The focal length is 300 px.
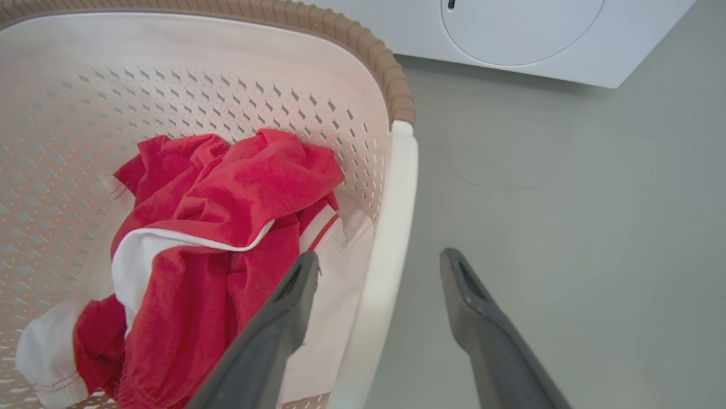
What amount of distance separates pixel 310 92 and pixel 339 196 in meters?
0.084

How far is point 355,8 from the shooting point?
255 millimetres

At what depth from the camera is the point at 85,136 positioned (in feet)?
0.750

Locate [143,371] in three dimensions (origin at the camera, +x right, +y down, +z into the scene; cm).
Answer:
(-12.7, 9.7, 17.2)

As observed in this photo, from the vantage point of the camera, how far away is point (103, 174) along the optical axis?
0.811 feet

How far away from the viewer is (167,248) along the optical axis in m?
0.183

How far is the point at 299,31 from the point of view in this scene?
0.530ft

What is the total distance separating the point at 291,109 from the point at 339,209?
0.080 metres

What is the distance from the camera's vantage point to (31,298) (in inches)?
8.21

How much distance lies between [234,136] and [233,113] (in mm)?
22

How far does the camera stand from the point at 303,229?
0.224m

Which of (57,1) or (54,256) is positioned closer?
(57,1)

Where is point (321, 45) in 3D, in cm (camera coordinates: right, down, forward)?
(-2.0, -7.9, 16.3)

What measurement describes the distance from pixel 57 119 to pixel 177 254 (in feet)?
0.430

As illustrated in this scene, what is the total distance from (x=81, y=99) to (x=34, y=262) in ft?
0.385

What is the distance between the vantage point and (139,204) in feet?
0.837

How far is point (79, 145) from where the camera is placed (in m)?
0.228

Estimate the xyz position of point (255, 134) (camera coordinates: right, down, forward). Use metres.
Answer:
(-0.077, -0.050, 0.233)

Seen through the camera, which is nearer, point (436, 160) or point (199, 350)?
point (199, 350)

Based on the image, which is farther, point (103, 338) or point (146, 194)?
point (146, 194)

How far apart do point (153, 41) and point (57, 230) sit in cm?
15.6
